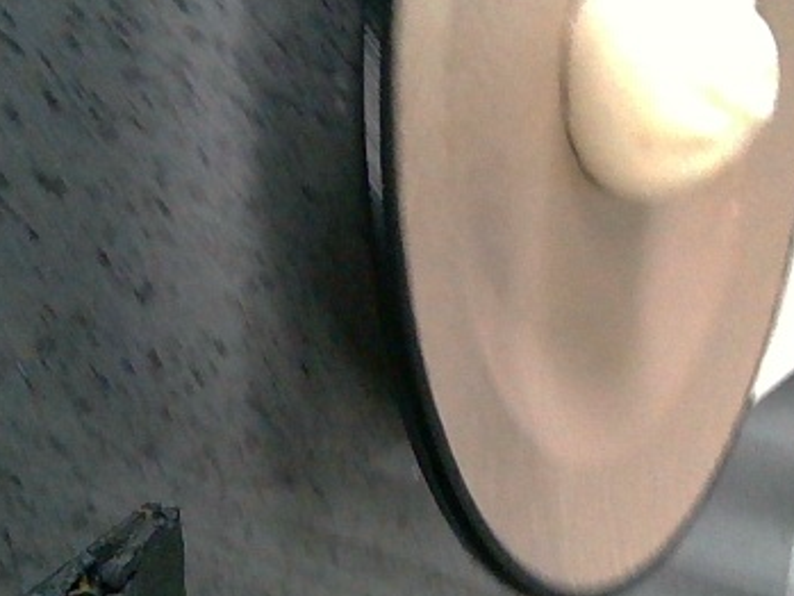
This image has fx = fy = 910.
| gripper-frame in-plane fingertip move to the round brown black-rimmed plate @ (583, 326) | 0.023 meters to the right; 0.046 meters down |
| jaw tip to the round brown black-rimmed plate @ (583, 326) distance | 0.138 meters |
